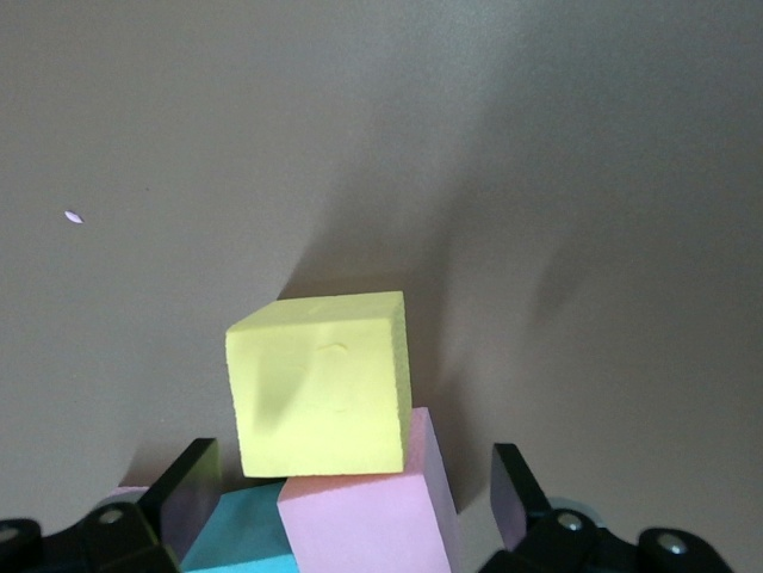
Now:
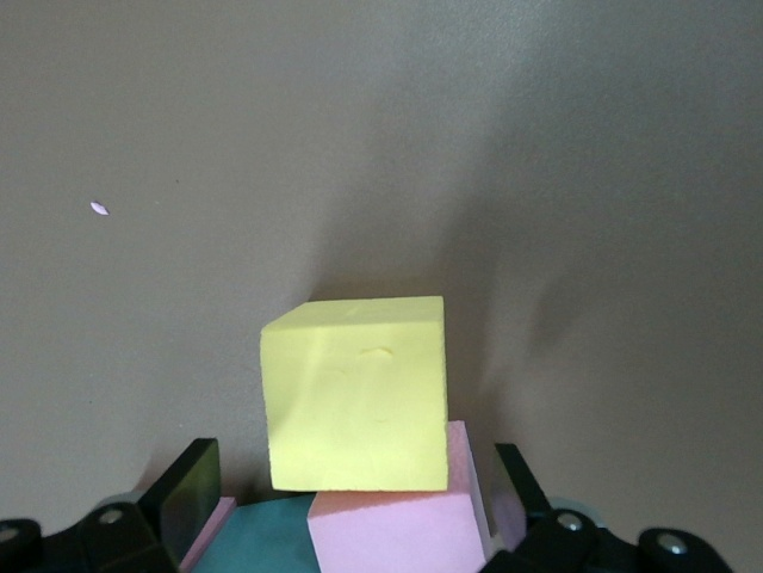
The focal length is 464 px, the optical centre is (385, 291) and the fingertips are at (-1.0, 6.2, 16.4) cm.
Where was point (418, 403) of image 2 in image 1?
[373, 393]
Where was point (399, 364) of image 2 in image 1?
[354, 358]
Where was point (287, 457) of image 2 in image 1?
[256, 447]
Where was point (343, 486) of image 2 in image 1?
[309, 471]
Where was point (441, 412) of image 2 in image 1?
[394, 401]
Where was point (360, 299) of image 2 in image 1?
[326, 296]
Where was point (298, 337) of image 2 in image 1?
[260, 336]
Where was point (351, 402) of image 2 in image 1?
[311, 395]
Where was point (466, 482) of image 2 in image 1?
[422, 464]
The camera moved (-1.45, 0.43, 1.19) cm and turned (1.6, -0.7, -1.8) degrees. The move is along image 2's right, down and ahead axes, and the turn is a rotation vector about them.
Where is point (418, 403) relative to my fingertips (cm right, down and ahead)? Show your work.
Match in image 1: (373, 393)
Lens distortion: small
With the camera's turn undone = (373, 393) rotated by (-1.6, 0.7, 1.8) degrees = (375, 406)
Parallax in x = 375 - 418 = -43 px
Pixels from centre = 375 - 385 = -10 px
Depth = (focal length · move right - pixels from centre · move ahead) / parallax = (464 · (-1.45) - (-10) · 1.19) / (-43) = (-672.8 - (-11.9)) / (-43) = -660.9 / (-43) = 15.4 cm
Right of the camera = (x - centre x) · depth / focal length = (418 - 385) · 15.4 / 464 = 1.1 cm
Down from the camera = (y - centre y) · depth / focal length = (403 - 291) · 15.4 / 464 = 3.7 cm
From the fingertips = (right, down, depth) - fingertips = (1.1, 3.7, 15.4) - (-1.0, 6.2, 16.4) = (2.1, -2.5, -1.0) cm
Between the fingers? no
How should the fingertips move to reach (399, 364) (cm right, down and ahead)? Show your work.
Match in image 1: (354, 358)
Lens distortion: small
With the camera's turn undone = (354, 358) rotated by (-1.6, 0.7, 1.8) degrees = (357, 370)
Parallax in x = 357 - 399 = -42 px
Pixels from centre = 357 - 385 = -28 px
Depth = (focal length · move right - pixels from centre · move ahead) / parallax = (464 · (-1.45) - (-28) · 1.19) / (-42) = (-672.8 - (-33.32)) / (-42) = -639.48 / (-42) = 15.2 cm
Right of the camera = (x - centre x) · depth / focal length = (399 - 385) · 15.2 / 464 = 0.5 cm
Down from the camera = (y - centre y) · depth / focal length = (364 - 291) · 15.2 / 464 = 2.4 cm
From the fingertips = (right, down, depth) - fingertips = (0.5, 2.4, 15.2) - (-1.0, 6.2, 16.4) = (1.5, -3.8, -1.2) cm
Between the fingers? no
